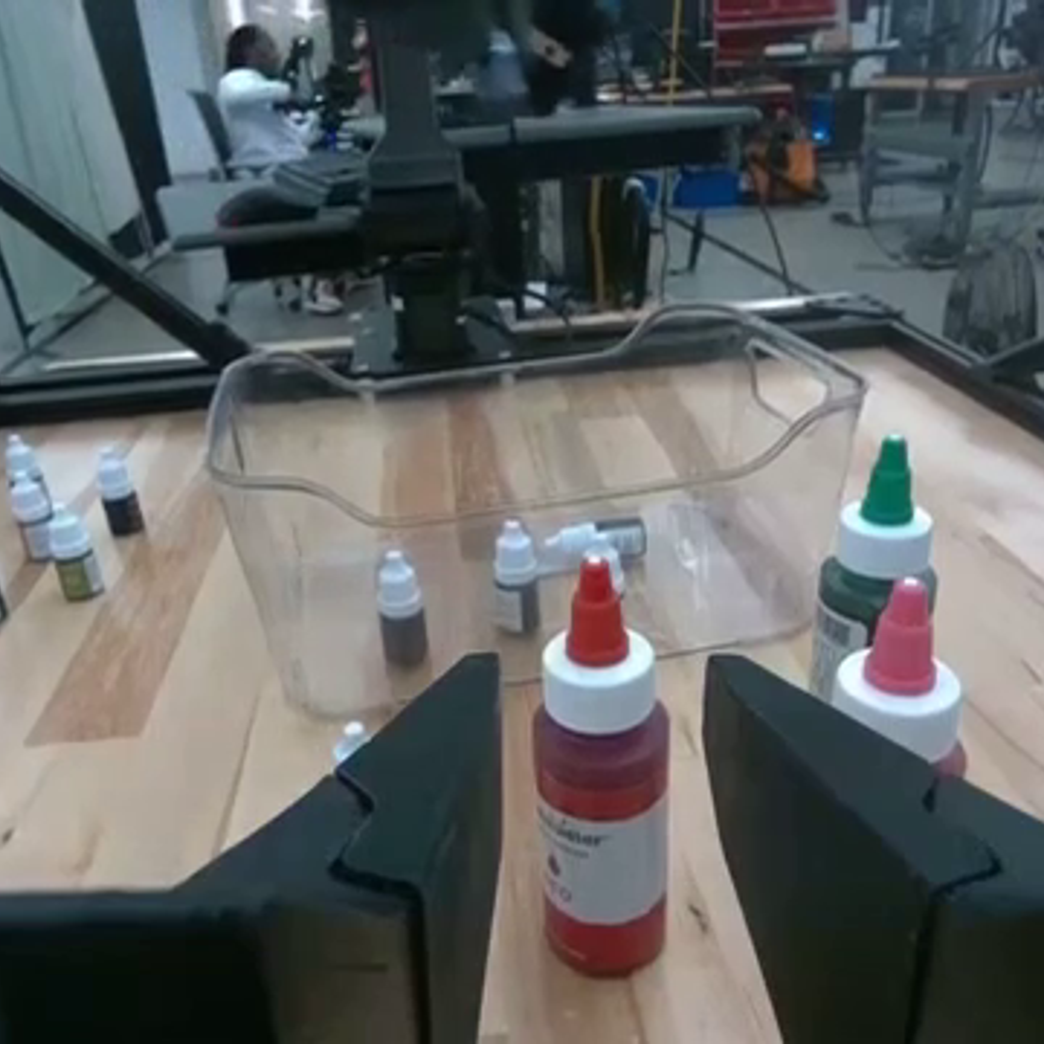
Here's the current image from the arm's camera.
the red-capped bottle seen at (604, 726) breadth: 3.2 centimetres
measured depth of the red-capped bottle seen at (604, 726): 22.0 centimetres
the red-capped bottle seen at (604, 726) → the cap seen at (398, 584) length: 11.9 centimetres
the cap seen at (398, 584) depth value: 31.9 centimetres
